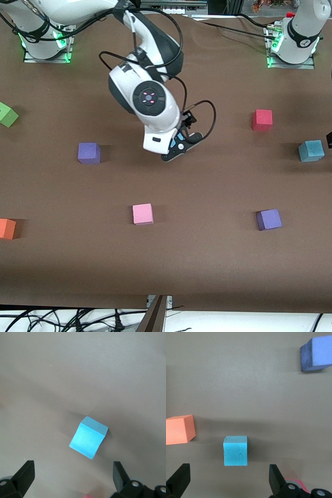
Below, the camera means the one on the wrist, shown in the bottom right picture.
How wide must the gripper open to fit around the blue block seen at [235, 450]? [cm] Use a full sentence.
The blue block seen at [235, 450] is roughly 5.8 centimetres across.
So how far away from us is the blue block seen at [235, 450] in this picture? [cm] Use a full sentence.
From the lens, the blue block seen at [235, 450] is about 32.5 centimetres away.
